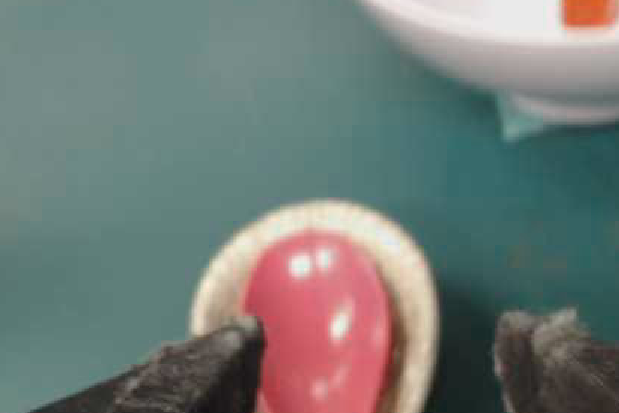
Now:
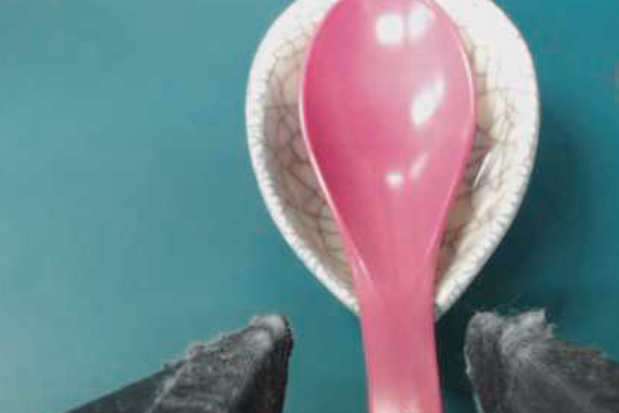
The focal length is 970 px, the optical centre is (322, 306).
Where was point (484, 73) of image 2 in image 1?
[389, 283]
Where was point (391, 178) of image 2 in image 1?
[316, 389]
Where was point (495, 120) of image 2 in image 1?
[402, 321]
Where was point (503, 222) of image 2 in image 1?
[414, 410]
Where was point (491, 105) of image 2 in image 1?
[398, 308]
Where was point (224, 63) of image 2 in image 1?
[185, 306]
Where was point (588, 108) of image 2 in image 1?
[496, 290]
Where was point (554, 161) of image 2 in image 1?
[472, 342]
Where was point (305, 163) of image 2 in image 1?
hidden
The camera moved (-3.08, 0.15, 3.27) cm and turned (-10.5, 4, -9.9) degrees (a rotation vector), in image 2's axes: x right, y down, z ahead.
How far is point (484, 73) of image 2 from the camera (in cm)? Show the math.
Same point in image 1: (389, 283)
Lens distortion: small
Without the rotation = (389, 283) rotated by (10.5, -4, 9.9) degrees = (341, 110)
Shift in x = 341 - 484 = -143 px
Pixels from centre = 341 - 322 = 19 px
Depth = (focal length · move right - pixels from centre · move ahead) / shift = (970 · (-3.08) - 19 · 3.27) / (-143) = (-2987.6 - 62.13) / (-143) = -3049.73 / (-143) = 21.3 cm
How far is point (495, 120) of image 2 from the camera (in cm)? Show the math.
Same point in image 1: (402, 321)
Lens distortion: small
Without the rotation = (402, 321) rotated by (10.5, -4, 9.9) degrees = (347, 151)
Shift in x = 347 - 495 = -148 px
Pixels from centre = 347 - 322 = 25 px
Depth = (focal length · move right - pixels from centre · move ahead) / shift = (970 · (-3.08) - 25 · 3.27) / (-148) = (-2987.6 - 81.75) / (-148) = -3069.35 / (-148) = 20.7 cm
